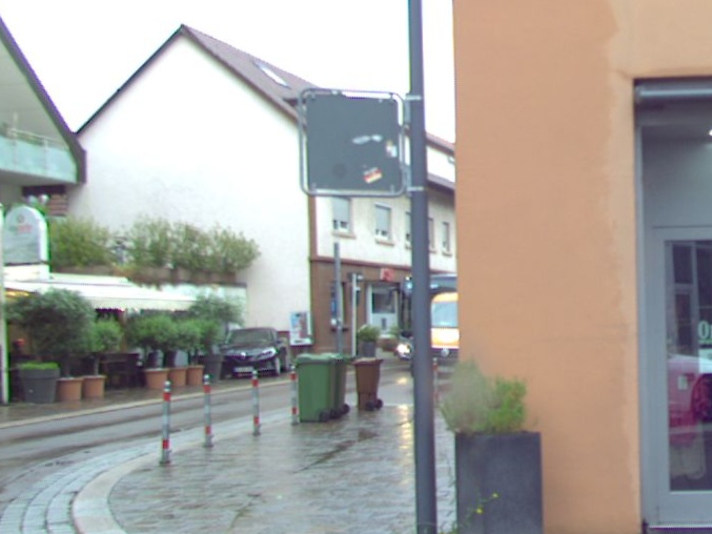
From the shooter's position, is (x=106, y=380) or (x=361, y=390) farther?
(x=106, y=380)

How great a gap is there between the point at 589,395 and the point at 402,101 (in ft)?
7.16

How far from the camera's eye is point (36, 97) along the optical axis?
36674mm

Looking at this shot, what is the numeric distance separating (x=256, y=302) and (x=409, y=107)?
2896 centimetres

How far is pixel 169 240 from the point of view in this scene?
3234cm

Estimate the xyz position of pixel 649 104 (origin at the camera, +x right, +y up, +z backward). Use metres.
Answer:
(1.85, 1.01, -6.45)

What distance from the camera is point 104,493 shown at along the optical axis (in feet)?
35.5

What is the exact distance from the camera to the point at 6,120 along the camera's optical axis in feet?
123

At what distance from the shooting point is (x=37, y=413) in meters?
22.3

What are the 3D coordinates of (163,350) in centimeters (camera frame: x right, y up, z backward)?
(-451, -202, -2696)

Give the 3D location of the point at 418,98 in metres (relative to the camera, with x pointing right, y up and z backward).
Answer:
(0.42, 1.04, -6.76)

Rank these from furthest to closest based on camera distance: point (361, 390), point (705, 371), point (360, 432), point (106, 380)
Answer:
point (106, 380) > point (361, 390) > point (360, 432) > point (705, 371)

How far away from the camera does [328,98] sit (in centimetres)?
690

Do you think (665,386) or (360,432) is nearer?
(665,386)

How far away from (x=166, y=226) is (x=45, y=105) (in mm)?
5235

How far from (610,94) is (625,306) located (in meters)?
1.30

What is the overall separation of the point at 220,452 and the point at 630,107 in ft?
30.1

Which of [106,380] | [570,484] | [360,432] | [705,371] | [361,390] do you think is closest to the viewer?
[570,484]

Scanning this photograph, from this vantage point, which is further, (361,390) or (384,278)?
(384,278)

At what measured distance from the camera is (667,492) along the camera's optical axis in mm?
6895

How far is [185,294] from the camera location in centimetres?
3277

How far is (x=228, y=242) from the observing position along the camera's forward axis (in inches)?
1416

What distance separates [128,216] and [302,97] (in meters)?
31.7
